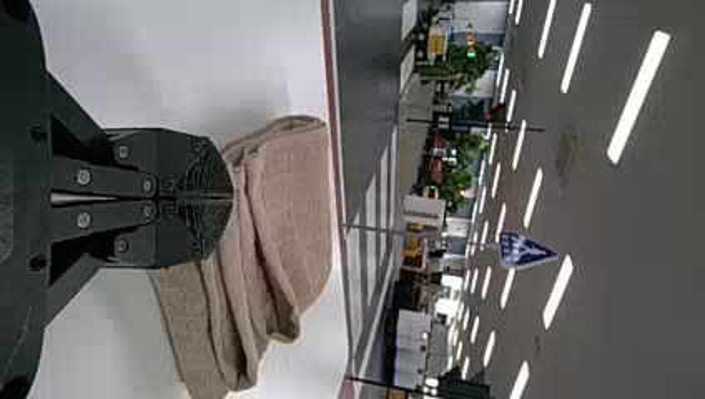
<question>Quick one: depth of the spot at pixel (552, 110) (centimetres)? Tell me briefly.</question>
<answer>The camera is separated from the spot at pixel (552, 110) by 635.9cm.</answer>
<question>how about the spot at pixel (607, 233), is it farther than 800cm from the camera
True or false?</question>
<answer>False</answer>
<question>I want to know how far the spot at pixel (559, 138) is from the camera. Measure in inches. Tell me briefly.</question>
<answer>Measured from the camera, the spot at pixel (559, 138) is 226.2in away.</answer>
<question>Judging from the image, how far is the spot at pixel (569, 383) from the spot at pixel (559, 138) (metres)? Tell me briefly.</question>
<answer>The spot at pixel (569, 383) and the spot at pixel (559, 138) sit about 3.576m from each other.</answer>
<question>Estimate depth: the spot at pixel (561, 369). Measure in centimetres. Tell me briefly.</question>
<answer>The range from the camera to the spot at pixel (561, 369) is 448.6cm.</answer>
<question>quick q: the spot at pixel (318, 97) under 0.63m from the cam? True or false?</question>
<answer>True</answer>
